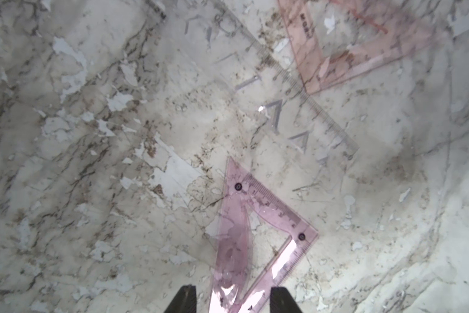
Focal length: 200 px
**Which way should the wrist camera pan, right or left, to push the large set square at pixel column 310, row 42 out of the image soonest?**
Left

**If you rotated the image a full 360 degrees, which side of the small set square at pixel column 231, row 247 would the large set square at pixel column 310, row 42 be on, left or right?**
Right

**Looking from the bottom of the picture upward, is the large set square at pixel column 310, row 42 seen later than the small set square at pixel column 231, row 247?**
Yes

